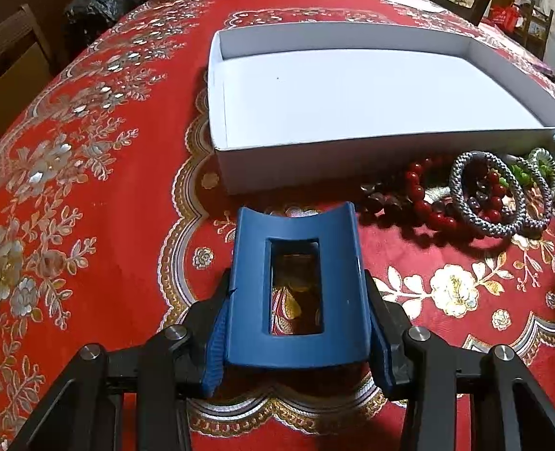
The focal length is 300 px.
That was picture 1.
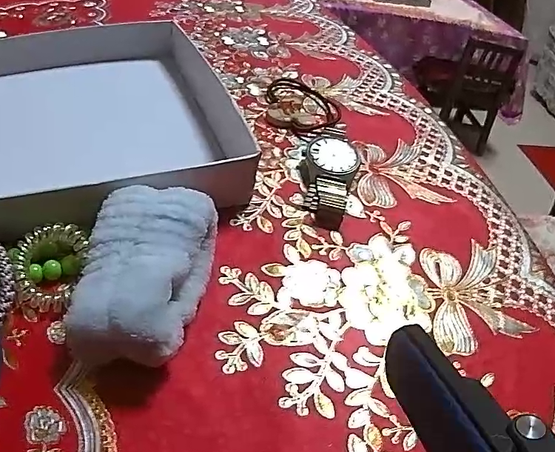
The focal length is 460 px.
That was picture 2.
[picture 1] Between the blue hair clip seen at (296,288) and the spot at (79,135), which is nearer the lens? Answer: blue hair clip seen at (296,288)
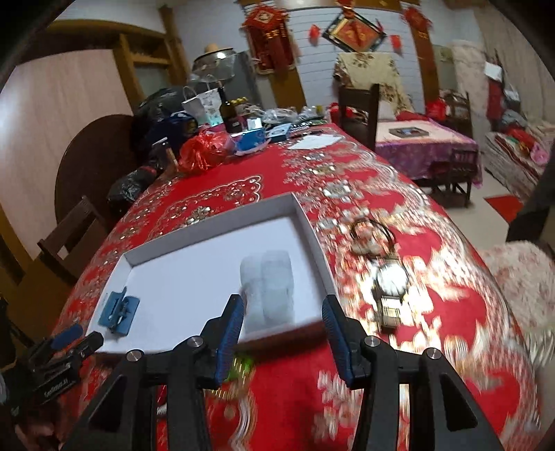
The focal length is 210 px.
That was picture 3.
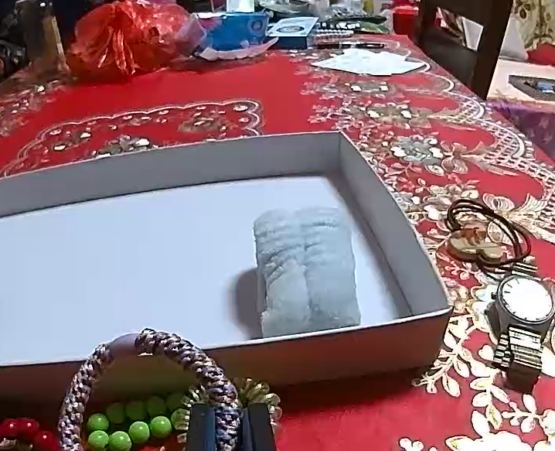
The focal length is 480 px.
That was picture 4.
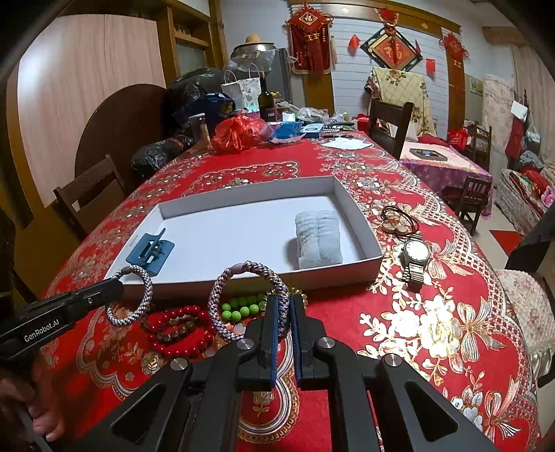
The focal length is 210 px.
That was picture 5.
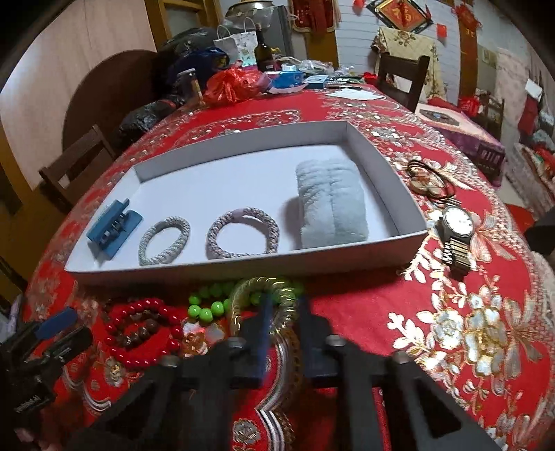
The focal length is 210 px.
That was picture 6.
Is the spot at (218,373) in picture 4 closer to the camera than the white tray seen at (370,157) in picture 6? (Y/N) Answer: Y.
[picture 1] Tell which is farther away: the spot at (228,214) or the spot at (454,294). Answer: spot at (228,214)
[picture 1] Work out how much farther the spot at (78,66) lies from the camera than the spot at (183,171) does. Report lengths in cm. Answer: 16.9
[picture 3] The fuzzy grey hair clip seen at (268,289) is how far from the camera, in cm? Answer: 18.4
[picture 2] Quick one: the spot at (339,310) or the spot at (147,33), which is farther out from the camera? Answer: spot at (147,33)
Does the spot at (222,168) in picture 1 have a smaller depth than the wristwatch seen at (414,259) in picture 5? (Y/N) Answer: Y.
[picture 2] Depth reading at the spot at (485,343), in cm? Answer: 21.4
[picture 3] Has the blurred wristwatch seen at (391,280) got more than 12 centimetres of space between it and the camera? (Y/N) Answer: Y.
